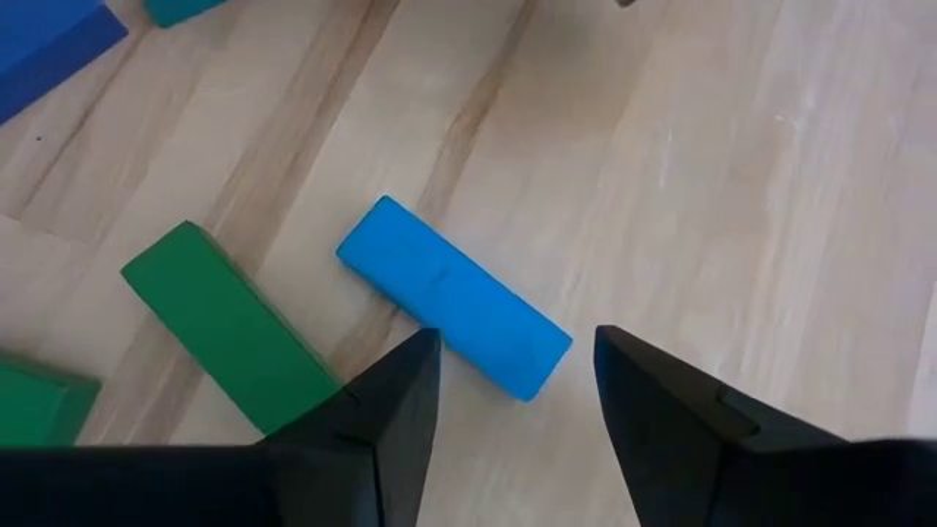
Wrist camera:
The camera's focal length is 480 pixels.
Operator: If something were placed exactly halfway between the short green block located at [227, 330] and the light blue block located at [456, 299], would it appear to the right of the short green block located at [227, 330]?
Robot: yes
Operator: If the image were mirrored left-to-right, which side would the light blue block located at [456, 299] be on relative to the short green block located at [227, 330], right or left?
Robot: left
